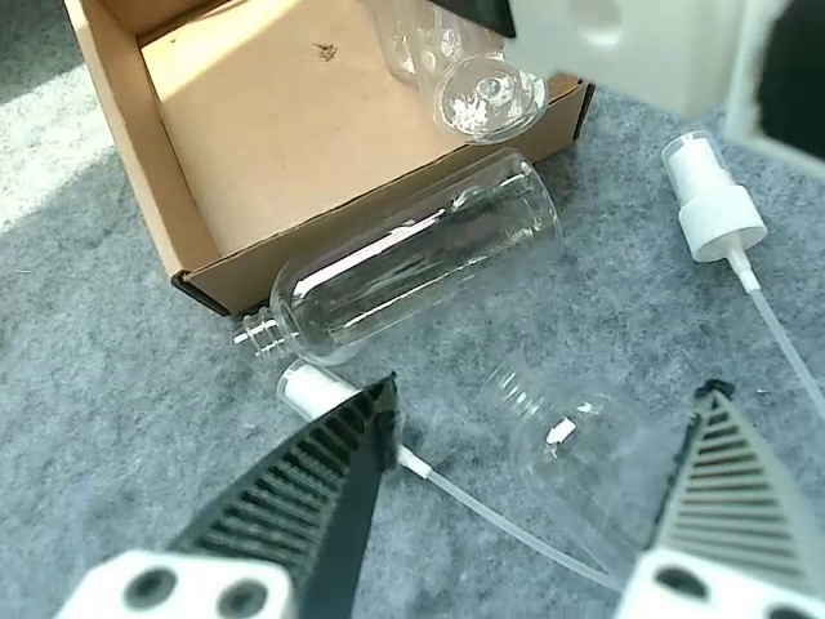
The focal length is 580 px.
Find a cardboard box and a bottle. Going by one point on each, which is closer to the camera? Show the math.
Cardboard box: at (264, 147), depth ≈ 24.0 cm
Bottle: at (337, 299), depth ≈ 18.7 cm
Compare the depths: 18.7 < 24.0
Closer: bottle
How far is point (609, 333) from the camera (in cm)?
19.9
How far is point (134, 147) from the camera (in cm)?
19.9
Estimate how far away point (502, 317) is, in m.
0.206
